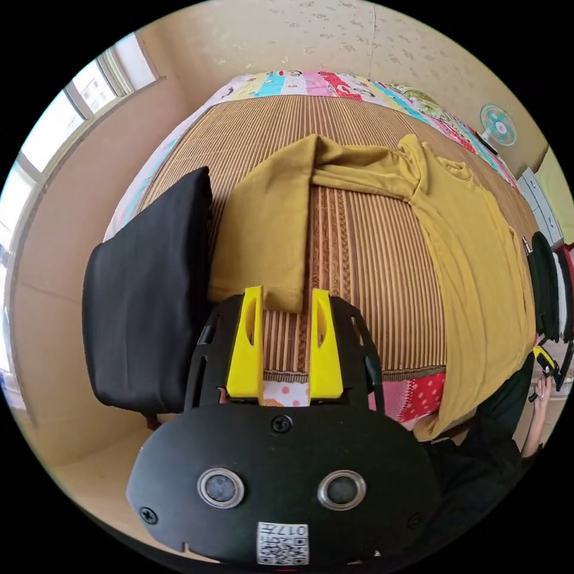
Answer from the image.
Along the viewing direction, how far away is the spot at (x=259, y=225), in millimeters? 243 millimeters.
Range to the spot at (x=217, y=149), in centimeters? 32.0 centimeters.
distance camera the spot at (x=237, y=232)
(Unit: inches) 9.6 inches.
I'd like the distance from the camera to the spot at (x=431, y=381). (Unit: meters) 0.187 meters.
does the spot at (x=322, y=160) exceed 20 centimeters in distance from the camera Yep.
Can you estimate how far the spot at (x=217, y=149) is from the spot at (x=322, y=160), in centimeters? 28.0 centimeters.
